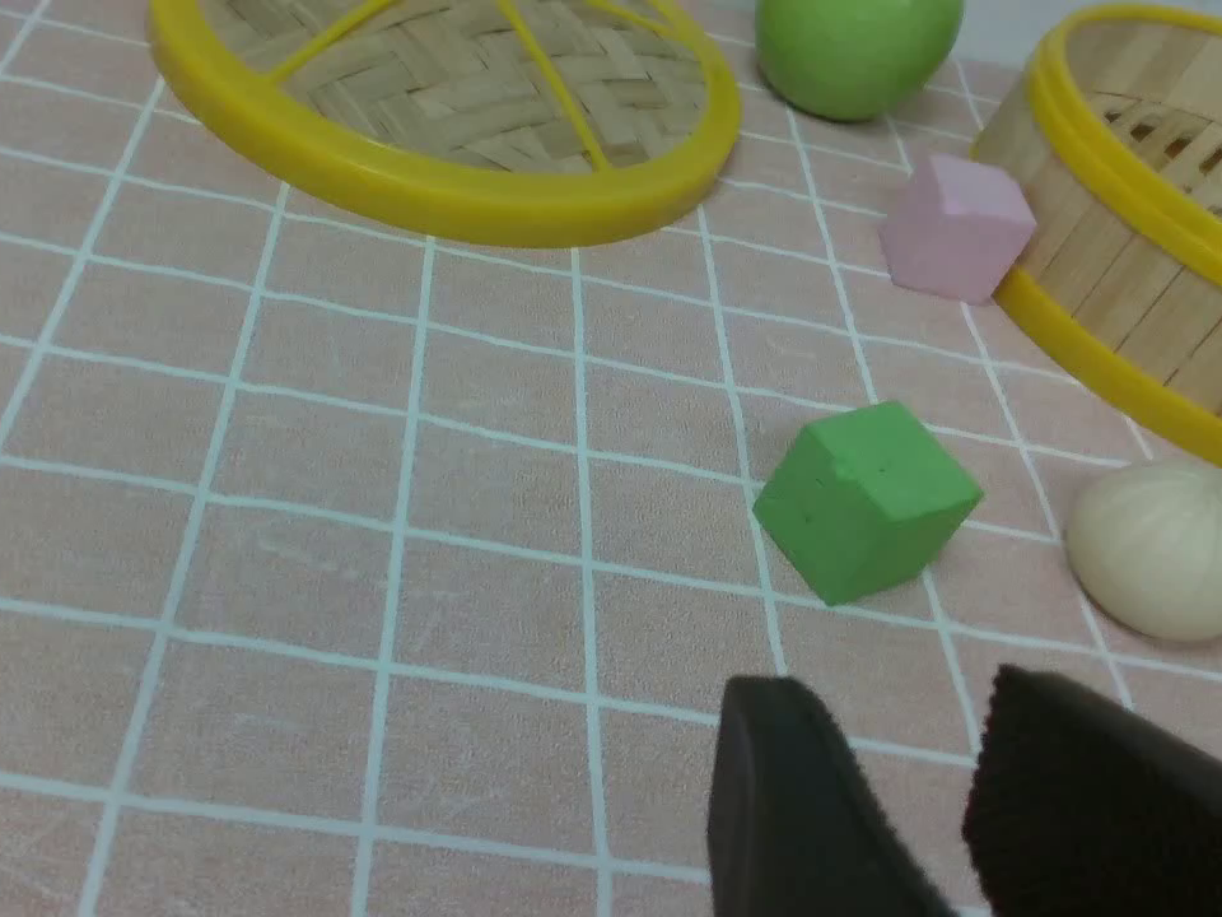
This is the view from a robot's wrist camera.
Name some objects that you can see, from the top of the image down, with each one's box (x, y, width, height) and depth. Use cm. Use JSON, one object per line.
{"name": "yellow rimmed woven basket", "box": [149, 0, 592, 247], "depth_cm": 37.2}
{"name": "pink cube", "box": [880, 153, 156, 150], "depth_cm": 38.9}
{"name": "green cube", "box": [754, 401, 229, 204], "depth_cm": 27.9}

